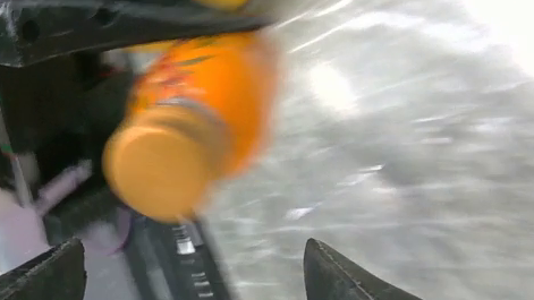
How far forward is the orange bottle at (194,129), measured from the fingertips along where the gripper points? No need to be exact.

About 4 centimetres.

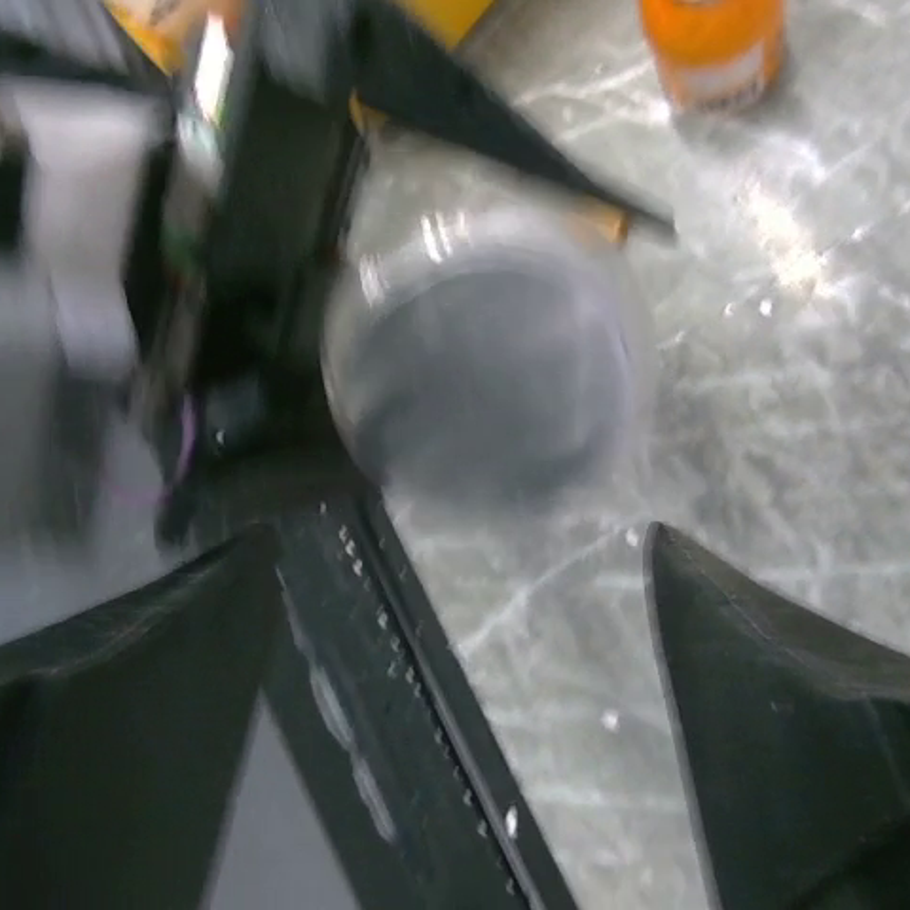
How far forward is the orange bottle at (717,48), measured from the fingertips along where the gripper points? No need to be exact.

About 26 centimetres.

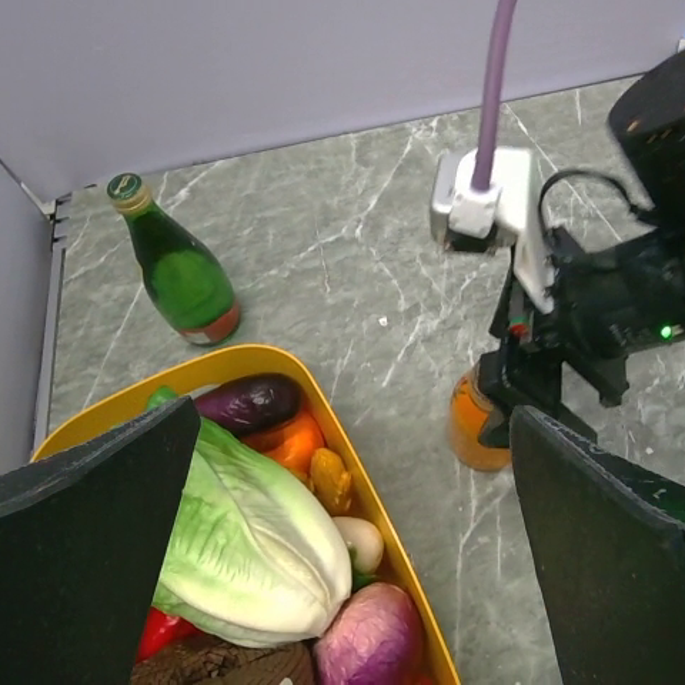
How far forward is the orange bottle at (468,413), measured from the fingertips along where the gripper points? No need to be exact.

About 14 centimetres.

